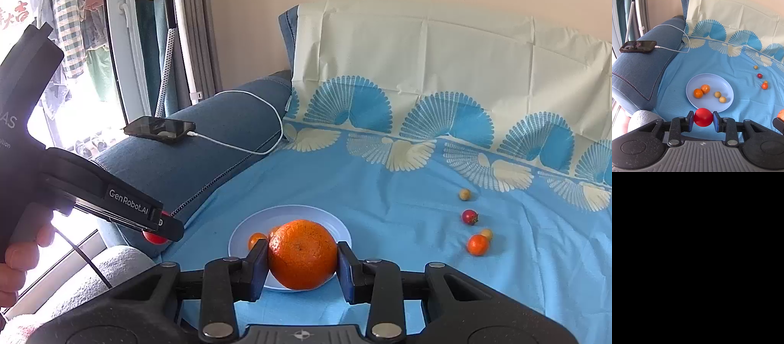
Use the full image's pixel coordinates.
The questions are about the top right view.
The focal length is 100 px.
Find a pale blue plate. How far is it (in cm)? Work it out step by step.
Position in the image: (724, 85)
Opposite edges: (686, 86), (733, 98)
Apparent span = √((733 - 686)² + (98 - 86)²) = 49 px
Physical span ≈ 19.9 cm
Depth = focal length × physical span / apparent span = 100 × 19.9 / 49 = 40.6 cm
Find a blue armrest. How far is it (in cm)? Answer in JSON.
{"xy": [637, 74], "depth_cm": 26.7}
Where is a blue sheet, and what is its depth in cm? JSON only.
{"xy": [747, 101], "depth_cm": 41.0}
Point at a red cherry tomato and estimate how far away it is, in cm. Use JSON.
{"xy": [759, 75], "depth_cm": 52.0}
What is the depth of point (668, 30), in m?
0.467
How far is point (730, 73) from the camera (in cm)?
52.0
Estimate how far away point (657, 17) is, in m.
0.733
